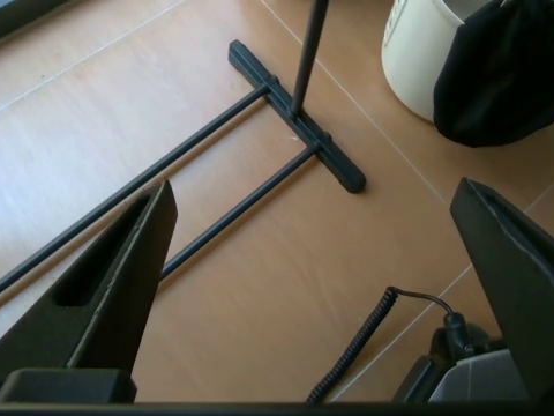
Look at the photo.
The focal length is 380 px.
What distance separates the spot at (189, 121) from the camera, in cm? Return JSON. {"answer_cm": 77.6}
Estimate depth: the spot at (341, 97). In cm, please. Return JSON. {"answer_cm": 81.1}
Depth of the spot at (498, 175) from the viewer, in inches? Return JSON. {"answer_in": 31.0}
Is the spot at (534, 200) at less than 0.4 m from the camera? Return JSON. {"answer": false}
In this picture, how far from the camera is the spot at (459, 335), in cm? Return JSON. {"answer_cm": 49.6}
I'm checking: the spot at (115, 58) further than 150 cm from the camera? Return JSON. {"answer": false}
